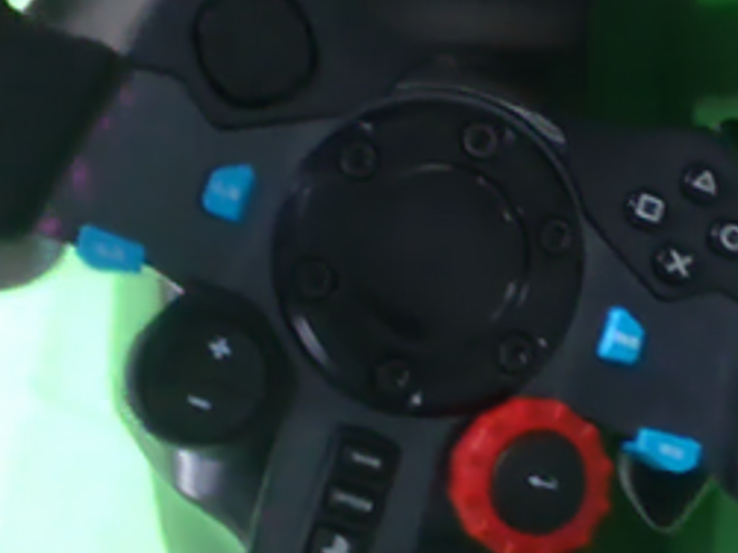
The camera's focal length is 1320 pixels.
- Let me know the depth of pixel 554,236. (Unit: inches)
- 11.0 in from the camera.
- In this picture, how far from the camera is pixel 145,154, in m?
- Pixel 145,154 sits about 0.267 m away.
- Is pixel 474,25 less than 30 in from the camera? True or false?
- true
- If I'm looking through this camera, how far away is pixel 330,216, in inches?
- 10.9 in.
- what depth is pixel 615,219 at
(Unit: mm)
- It's 277 mm away.
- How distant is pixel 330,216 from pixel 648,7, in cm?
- Approximately 15.9 cm.
